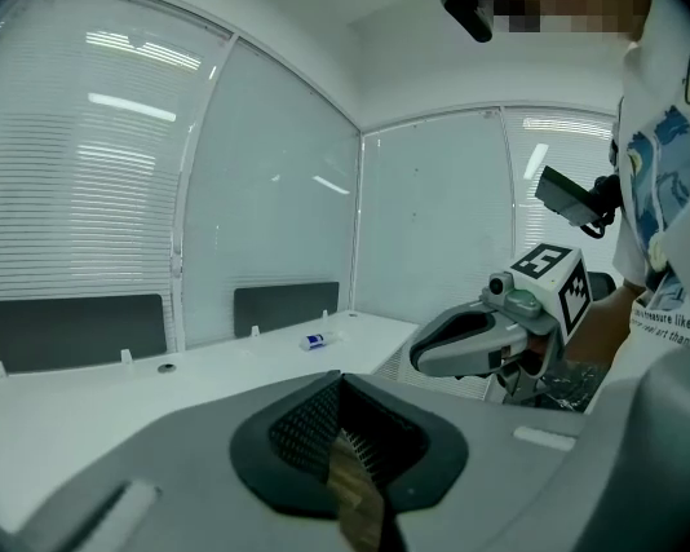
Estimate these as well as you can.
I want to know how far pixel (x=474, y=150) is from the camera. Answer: It's 3.5 feet away.
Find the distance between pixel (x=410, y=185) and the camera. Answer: Maybe 4.2 feet.
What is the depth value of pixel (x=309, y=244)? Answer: It's about 3.8 feet away.
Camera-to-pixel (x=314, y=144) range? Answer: 3.6 feet.
